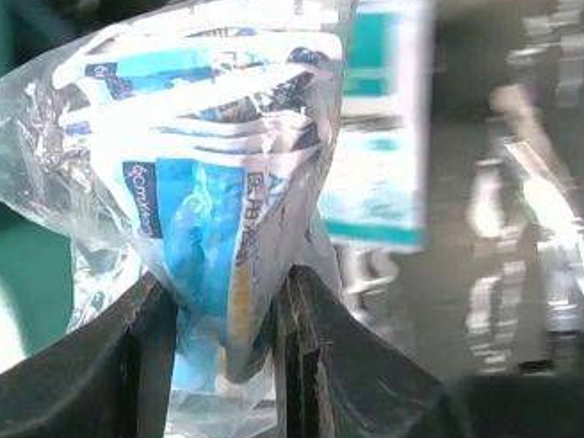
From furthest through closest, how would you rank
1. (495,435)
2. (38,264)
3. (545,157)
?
(545,157), (38,264), (495,435)

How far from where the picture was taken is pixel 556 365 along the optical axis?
0.918ft

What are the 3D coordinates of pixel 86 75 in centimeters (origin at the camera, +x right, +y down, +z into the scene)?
(-3.4, -2.4, 11.4)

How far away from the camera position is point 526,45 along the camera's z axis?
25.2 centimetres

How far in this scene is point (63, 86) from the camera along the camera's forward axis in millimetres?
116

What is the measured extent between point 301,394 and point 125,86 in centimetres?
5.6

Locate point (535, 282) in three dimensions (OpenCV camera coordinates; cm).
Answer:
(9.4, 2.4, 27.7)

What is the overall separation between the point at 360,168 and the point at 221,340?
0.165 meters

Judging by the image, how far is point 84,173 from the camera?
0.116 m

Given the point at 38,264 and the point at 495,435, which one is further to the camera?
the point at 38,264

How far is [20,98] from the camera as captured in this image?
0.125m

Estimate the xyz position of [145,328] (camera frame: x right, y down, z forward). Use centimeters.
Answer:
(-2.2, 1.6, 10.3)

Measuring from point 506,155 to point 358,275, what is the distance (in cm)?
8.0

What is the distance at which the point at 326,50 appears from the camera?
12.8 centimetres

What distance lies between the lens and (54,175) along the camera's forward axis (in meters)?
0.126

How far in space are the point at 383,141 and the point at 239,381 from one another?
0.523ft

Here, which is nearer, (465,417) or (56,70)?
(465,417)

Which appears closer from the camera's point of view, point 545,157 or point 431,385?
point 431,385

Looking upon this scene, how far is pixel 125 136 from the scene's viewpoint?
0.112 metres

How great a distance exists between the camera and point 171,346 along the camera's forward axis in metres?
0.132

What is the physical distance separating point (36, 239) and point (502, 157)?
6.75 inches

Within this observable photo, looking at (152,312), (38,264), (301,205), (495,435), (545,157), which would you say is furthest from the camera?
(545,157)

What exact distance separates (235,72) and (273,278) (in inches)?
1.51
